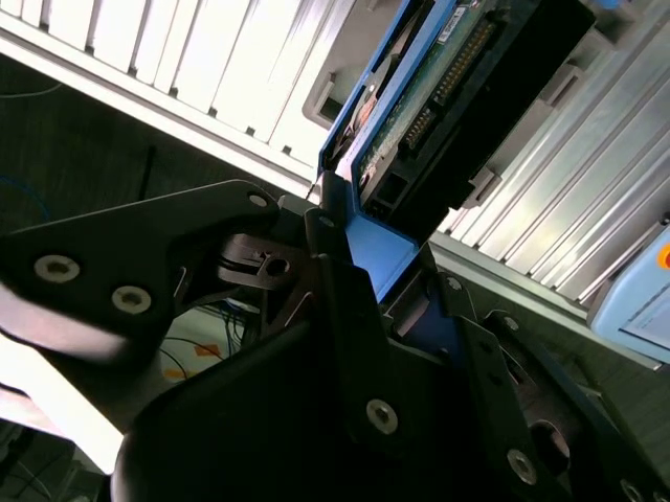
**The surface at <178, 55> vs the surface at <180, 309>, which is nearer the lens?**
surface at <180, 309>

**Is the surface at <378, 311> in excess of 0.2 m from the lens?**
No.

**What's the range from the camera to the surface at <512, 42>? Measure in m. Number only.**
0.102

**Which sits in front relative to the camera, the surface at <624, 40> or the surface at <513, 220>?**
surface at <624, 40>

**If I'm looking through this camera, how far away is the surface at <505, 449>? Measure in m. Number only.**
0.072

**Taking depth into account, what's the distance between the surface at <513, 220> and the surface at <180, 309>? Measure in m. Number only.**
0.431

